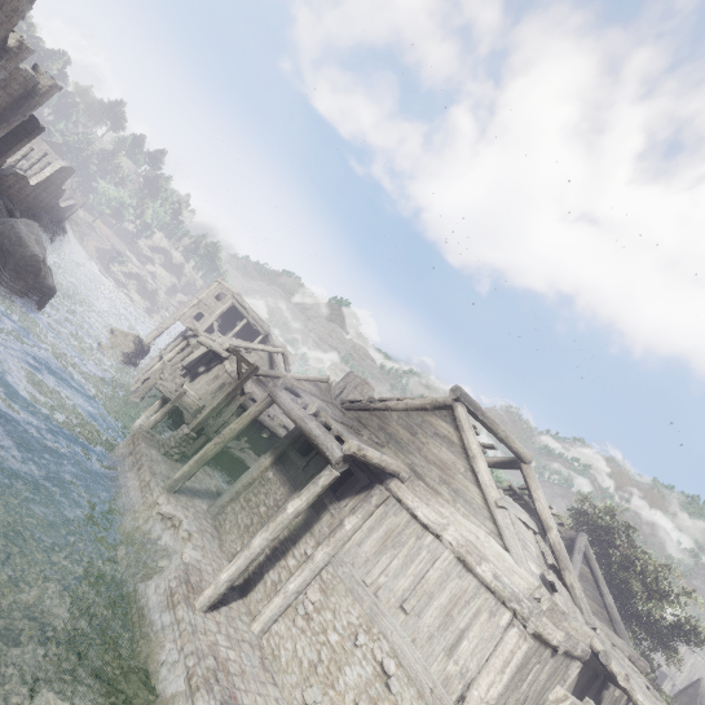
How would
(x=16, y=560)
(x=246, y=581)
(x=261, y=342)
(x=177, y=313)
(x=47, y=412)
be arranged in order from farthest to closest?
(x=261, y=342), (x=177, y=313), (x=47, y=412), (x=246, y=581), (x=16, y=560)

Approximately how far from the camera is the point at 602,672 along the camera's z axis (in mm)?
12794

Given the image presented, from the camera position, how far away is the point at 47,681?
22.9 ft

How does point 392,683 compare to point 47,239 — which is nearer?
point 392,683

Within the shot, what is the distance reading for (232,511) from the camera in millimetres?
14486

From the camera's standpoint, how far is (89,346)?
27.5m

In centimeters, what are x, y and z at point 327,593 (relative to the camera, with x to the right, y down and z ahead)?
(-65, 632, 1076)

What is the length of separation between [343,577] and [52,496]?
8237 mm

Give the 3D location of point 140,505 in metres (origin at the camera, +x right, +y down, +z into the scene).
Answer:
(-6.51, 4.69, 12.64)

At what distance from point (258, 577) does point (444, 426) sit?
7104mm

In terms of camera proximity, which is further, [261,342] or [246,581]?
[261,342]

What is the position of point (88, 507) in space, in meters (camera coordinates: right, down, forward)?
(-7.74, 4.56, 12.08)

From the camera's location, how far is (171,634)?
29.0 ft

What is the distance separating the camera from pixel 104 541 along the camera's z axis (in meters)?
11.0

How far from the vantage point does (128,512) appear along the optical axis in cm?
1260

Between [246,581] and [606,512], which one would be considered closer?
[246,581]

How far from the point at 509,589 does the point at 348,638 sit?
402 cm

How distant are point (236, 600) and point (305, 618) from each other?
2.15 m

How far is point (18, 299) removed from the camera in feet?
75.6

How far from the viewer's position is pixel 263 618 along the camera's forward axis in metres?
10.9

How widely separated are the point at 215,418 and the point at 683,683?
5698cm

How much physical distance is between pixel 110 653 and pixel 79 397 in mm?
13246

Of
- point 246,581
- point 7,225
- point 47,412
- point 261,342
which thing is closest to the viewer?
point 246,581
